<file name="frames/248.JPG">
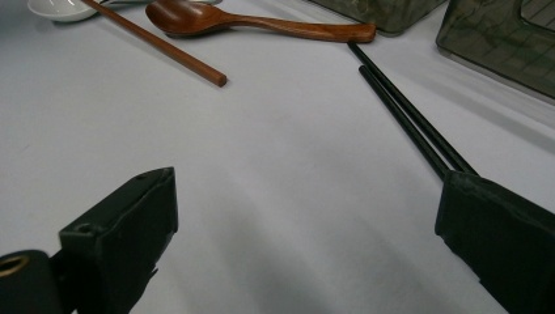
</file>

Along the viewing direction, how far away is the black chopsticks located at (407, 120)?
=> approximately 151 millimeters
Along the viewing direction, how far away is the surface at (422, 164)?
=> approximately 137 millimeters
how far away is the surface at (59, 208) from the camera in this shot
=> approximately 152 millimeters
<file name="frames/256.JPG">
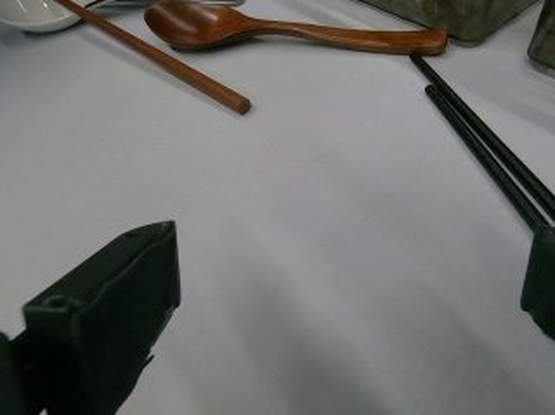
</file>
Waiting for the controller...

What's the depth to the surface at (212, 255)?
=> approximately 149 millimeters
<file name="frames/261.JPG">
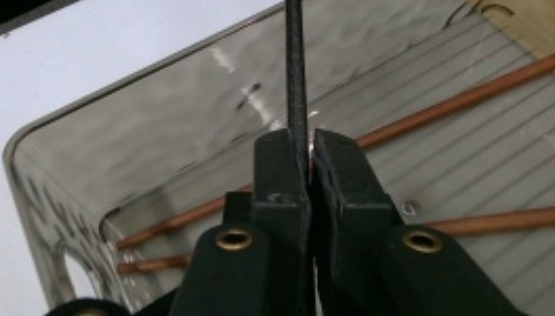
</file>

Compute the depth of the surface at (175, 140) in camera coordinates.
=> approximately 206 millimeters
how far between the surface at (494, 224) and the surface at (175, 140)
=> approximately 144 millimeters
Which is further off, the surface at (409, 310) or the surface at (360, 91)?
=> the surface at (360, 91)
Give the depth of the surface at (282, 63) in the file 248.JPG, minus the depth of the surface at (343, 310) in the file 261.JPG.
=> 117 millimeters
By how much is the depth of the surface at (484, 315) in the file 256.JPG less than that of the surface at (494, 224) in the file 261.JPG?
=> 88 millimeters
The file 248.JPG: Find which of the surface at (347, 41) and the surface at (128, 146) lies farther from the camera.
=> the surface at (347, 41)
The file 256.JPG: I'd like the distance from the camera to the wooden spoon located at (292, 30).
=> approximately 214 millimeters
